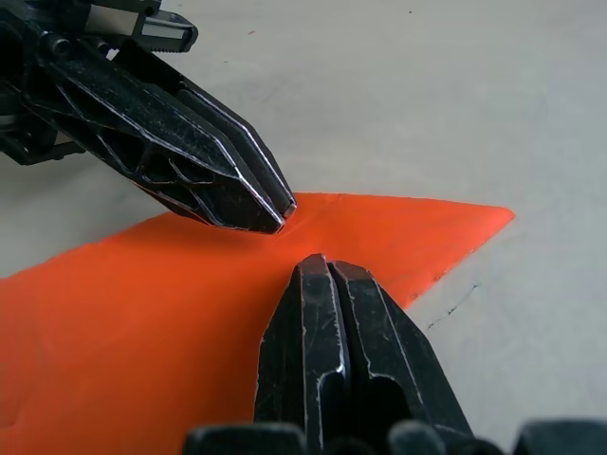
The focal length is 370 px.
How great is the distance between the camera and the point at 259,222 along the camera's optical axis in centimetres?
10.2

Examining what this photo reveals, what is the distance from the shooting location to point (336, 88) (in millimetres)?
166

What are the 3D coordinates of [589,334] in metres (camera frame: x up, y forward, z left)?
(-0.027, 0.092, -0.072)

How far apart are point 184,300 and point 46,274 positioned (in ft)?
0.150

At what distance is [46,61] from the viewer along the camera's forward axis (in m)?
0.089

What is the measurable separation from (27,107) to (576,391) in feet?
0.498

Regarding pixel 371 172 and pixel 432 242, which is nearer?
pixel 432 242

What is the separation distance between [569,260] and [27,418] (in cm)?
14.8

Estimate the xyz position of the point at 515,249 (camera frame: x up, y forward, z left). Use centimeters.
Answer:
(-0.7, 10.8, -6.2)

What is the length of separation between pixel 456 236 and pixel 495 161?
0.129 ft

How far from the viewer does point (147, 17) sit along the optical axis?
0.117m

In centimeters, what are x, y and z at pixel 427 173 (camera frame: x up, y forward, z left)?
(1.8, 12.7, -4.2)

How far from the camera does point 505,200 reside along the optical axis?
0.118m

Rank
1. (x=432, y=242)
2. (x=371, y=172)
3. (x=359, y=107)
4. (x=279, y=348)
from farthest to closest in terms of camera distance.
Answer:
(x=359, y=107) → (x=371, y=172) → (x=432, y=242) → (x=279, y=348)

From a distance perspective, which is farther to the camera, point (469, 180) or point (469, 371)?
point (469, 180)

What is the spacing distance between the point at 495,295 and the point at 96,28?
0.424 ft

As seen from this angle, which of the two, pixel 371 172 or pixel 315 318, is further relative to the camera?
pixel 371 172

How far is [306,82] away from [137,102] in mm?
98

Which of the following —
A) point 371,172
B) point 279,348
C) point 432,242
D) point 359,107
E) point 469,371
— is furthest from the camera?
point 359,107

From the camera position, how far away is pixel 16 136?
0.104m

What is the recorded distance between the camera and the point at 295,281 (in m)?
0.082

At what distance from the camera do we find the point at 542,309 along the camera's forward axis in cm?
9.7

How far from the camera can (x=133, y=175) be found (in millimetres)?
93
